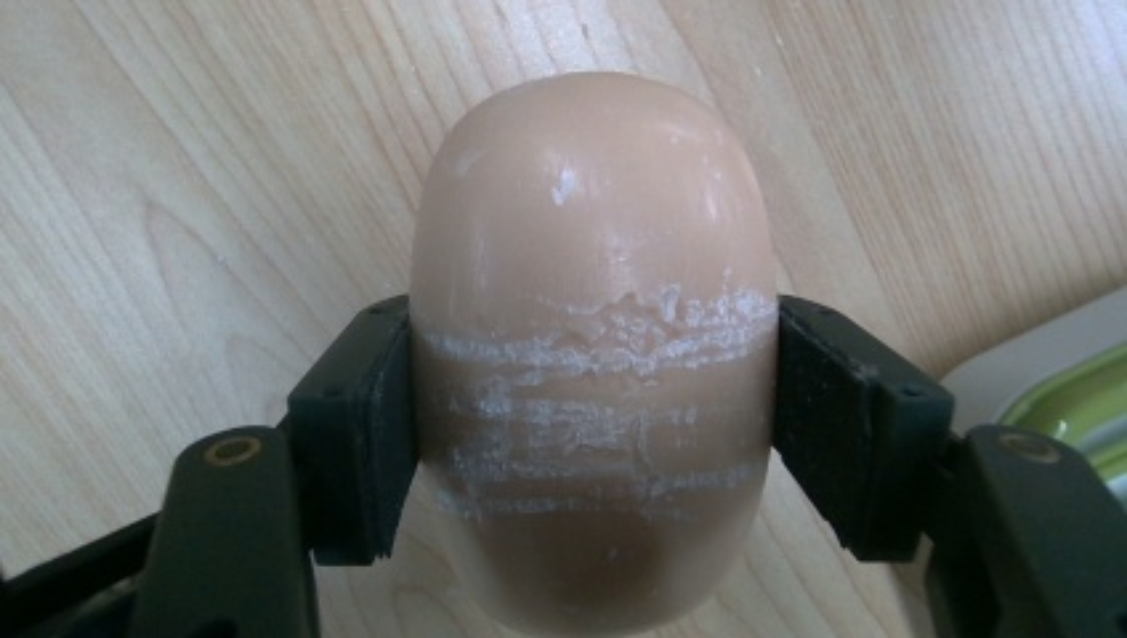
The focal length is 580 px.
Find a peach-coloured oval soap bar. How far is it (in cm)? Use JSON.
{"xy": [594, 269], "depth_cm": 7.4}
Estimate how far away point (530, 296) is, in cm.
7.5
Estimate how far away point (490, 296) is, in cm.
7.6
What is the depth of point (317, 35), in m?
0.114
